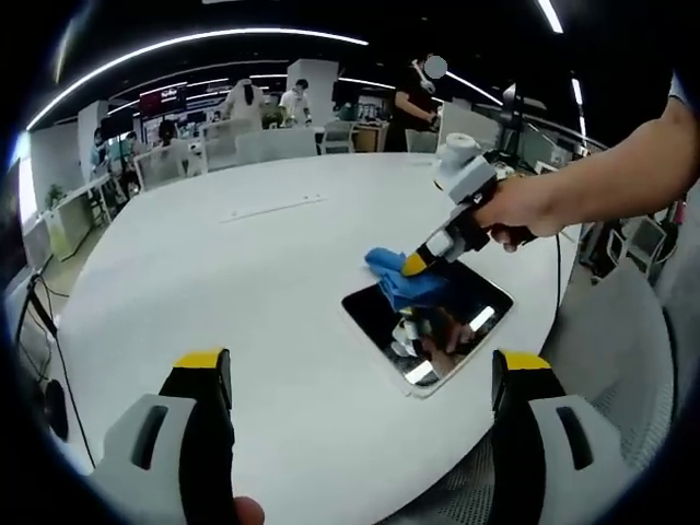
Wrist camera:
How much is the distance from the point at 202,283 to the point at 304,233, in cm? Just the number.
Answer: 22.9
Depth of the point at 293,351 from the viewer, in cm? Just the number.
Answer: 24.4
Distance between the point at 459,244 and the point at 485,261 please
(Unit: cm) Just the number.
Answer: 20.9
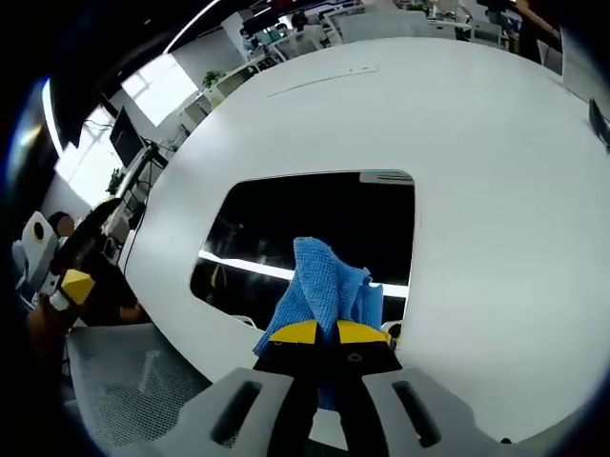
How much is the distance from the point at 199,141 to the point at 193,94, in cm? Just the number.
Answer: 520.5
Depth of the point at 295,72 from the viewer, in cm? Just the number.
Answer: 50.5
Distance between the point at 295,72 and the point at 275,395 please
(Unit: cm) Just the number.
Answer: 73.9
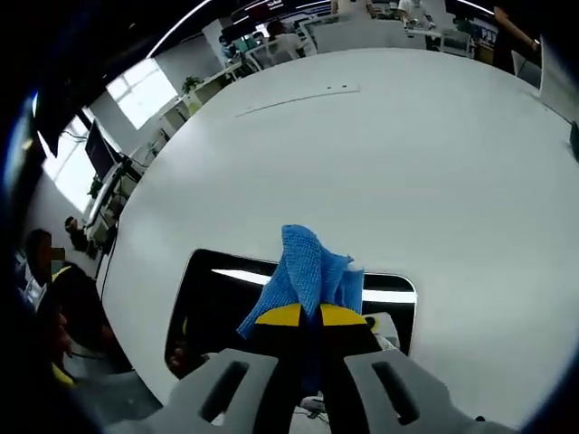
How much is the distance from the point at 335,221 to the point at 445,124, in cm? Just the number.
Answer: 22.7
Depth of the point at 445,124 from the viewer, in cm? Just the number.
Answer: 18.6
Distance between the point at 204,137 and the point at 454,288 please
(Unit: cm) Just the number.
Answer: 53.0
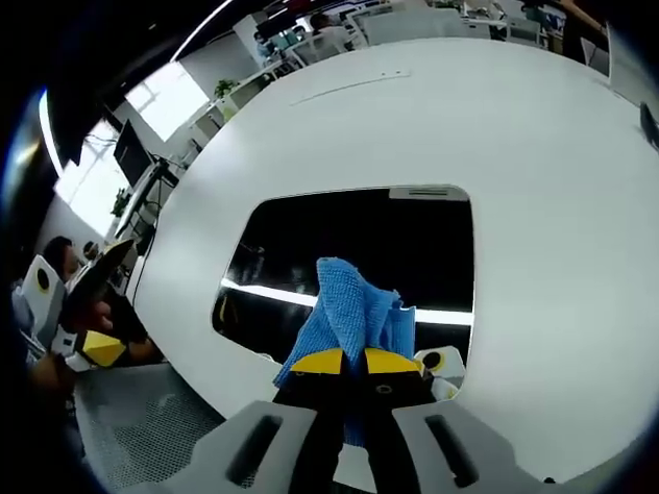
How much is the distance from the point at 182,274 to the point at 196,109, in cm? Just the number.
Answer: 548.5
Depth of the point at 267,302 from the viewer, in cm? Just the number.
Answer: 17.7
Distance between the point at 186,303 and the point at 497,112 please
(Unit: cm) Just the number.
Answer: 48.6
